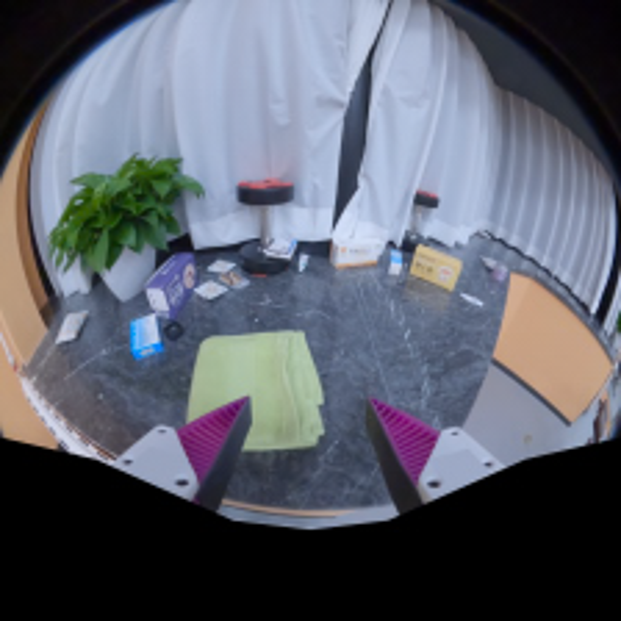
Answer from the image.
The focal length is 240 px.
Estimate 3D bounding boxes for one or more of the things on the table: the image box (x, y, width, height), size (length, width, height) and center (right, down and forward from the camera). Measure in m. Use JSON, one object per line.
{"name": "green folded towel", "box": [189, 333, 135, 119], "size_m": [0.218, 0.210, 0.043], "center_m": [-0.091, 0.134, 0.383]}

